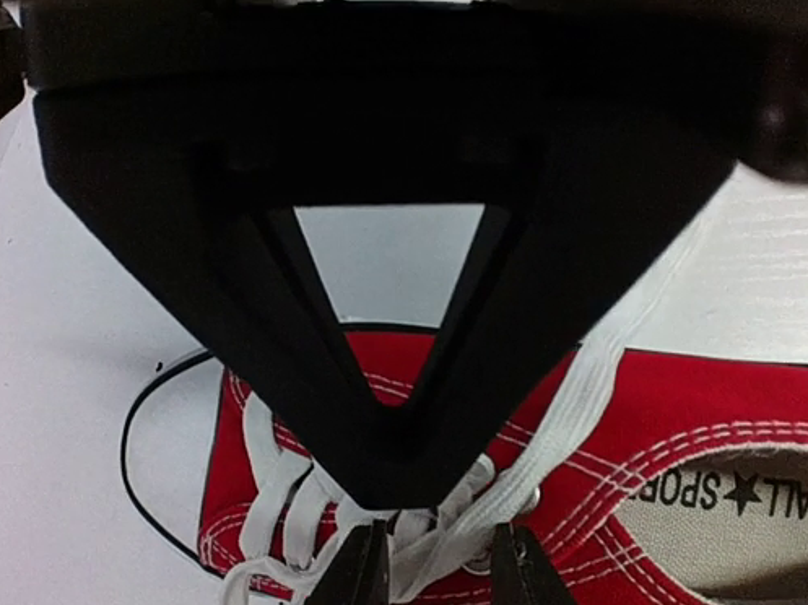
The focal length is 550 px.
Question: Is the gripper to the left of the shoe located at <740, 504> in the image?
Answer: yes

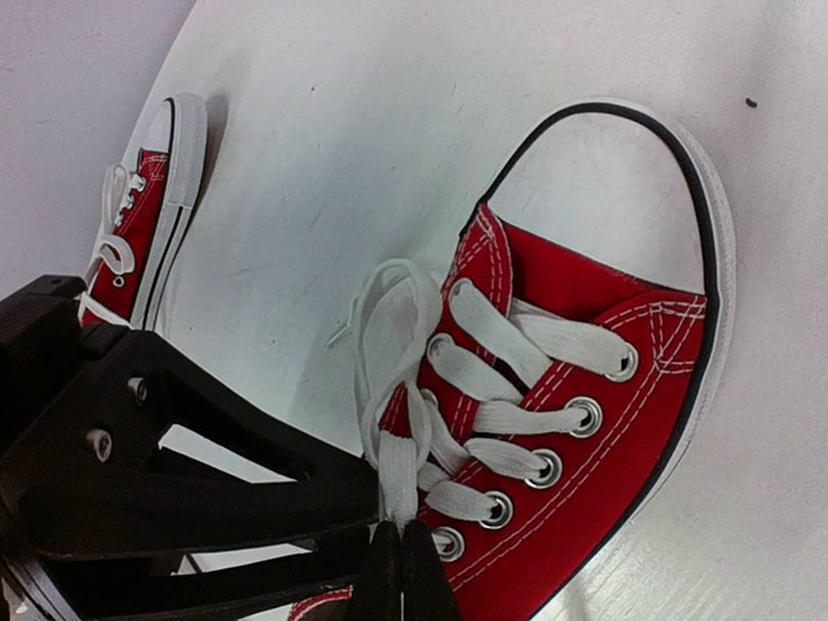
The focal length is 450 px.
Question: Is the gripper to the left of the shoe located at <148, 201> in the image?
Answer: no

